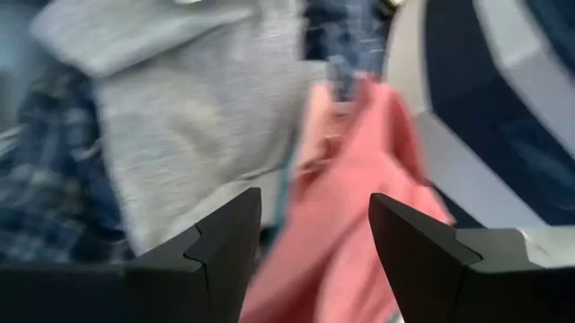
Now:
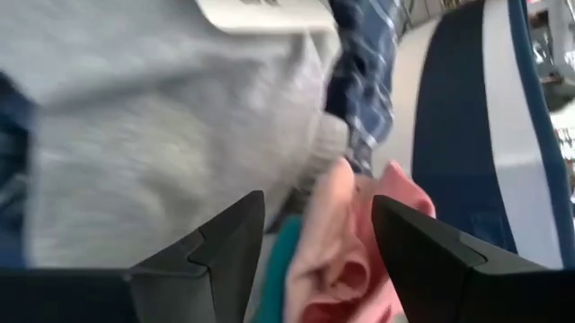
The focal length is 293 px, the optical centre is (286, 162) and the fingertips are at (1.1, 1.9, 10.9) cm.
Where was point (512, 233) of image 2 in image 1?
[551, 135]
